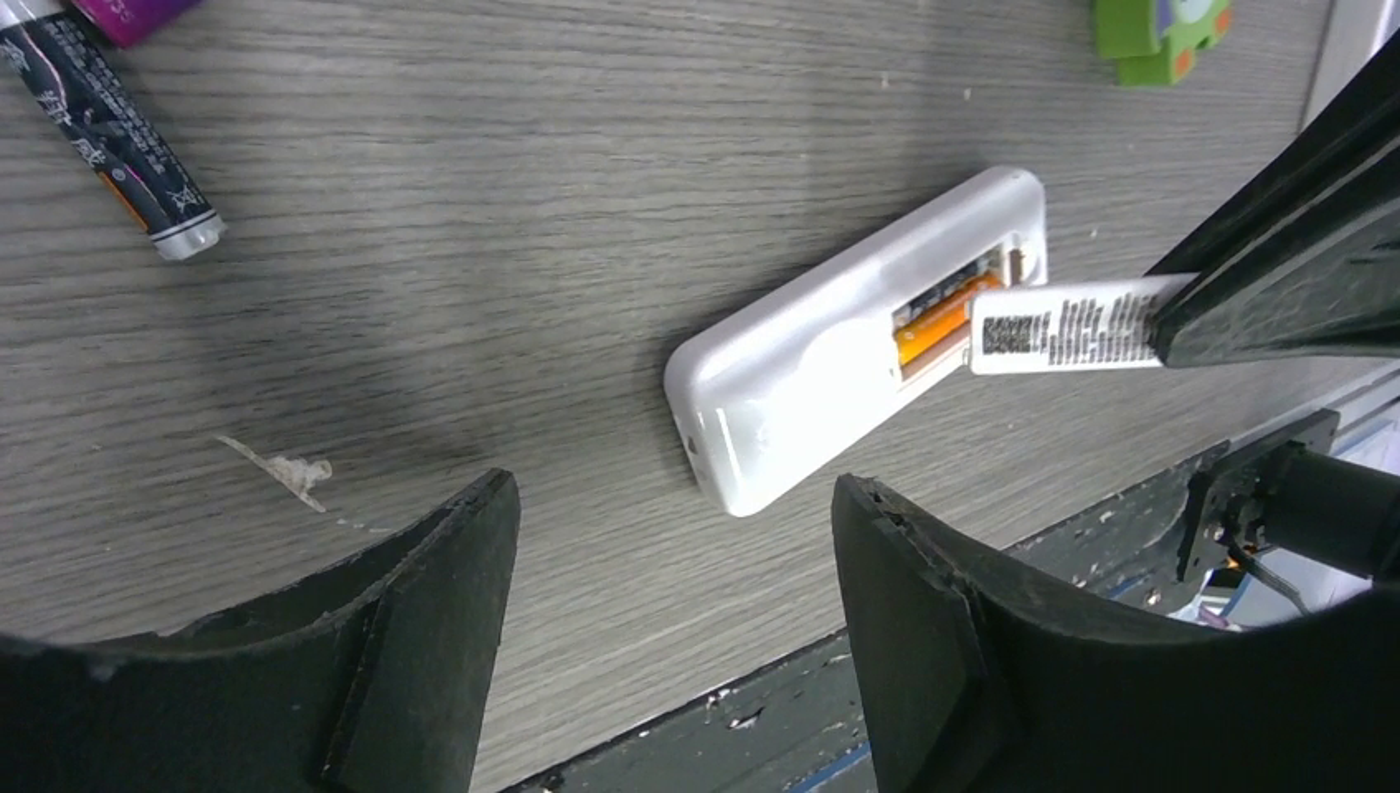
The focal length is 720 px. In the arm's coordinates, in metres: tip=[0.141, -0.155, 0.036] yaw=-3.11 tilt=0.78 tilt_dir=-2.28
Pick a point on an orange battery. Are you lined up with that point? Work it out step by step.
Orange battery: pixel (940, 321)
Where the gripper would land, going straight down: (617, 441)
Offset right in the picture: about 0.089 m
Offset up in the picture: about 0.022 m
Picture right, in the arm's axes = (cos(yaw), sin(yaw)) = (cos(-3.11), sin(-3.11)) = (-1.000, -0.032)
Picture up, in the arm's axes = (-sin(yaw), cos(yaw)) = (0.032, -1.000)
Move = offset right * picture right + offset up * picture up = 0.089 * (-1.000, -0.032) + 0.022 * (0.032, -1.000) = (-0.088, -0.025) m
New position = tip + move = (0.141, -0.155) + (-0.088, -0.025) = (0.053, -0.180) m
Length of the move = sqrt((-0.088)^2 + (-0.025)^2) = 0.091 m
Lined up (within 0.02 m)? 0.091 >= 0.02, so no
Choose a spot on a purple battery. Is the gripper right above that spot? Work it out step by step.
Purple battery: pixel (124, 32)
Where the gripper would land, going straight down: (617, 441)
Offset right in the picture: about -0.078 m
Offset up in the picture: about 0.082 m
Picture right, in the arm's axes = (cos(yaw), sin(yaw)) = (cos(-3.11), sin(-3.11)) = (-1.000, -0.032)
Picture up, in the arm's axes = (-sin(yaw), cos(yaw)) = (0.032, -1.000)
Move = offset right * picture right + offset up * picture up = -0.078 * (-1.000, -0.032) + 0.082 * (0.032, -1.000) = (0.081, -0.080) m
New position = tip + move = (0.141, -0.155) + (0.081, -0.080) = (0.222, -0.235) m
Length of the move = sqrt(0.081^2 + (-0.080)^2) = 0.114 m
Lined up (within 0.02 m)? 0.114 >= 0.02, so no
